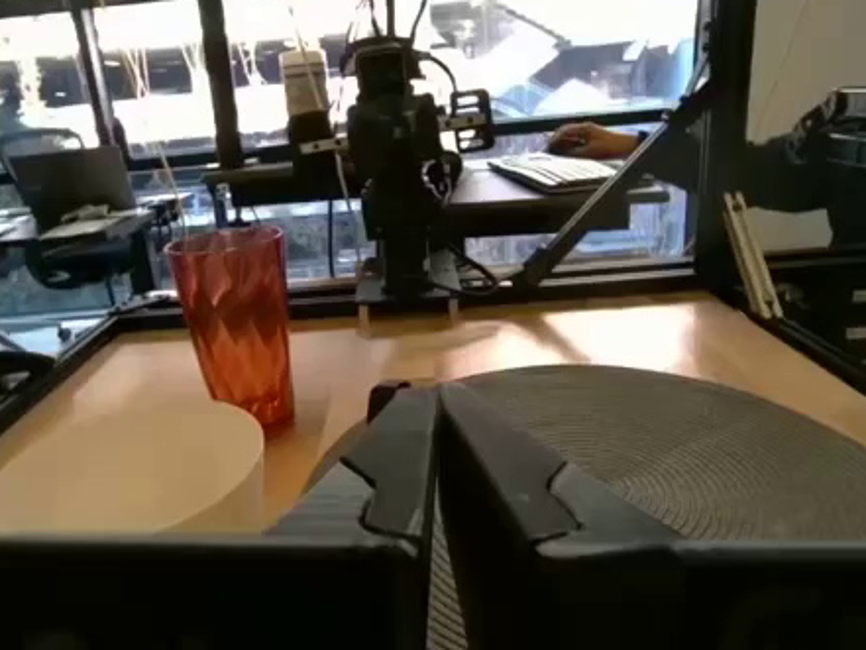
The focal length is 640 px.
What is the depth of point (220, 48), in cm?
107.6
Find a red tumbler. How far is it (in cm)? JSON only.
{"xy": [224, 260], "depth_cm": 46.1}
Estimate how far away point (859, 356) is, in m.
0.74
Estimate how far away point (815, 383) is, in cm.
50.4
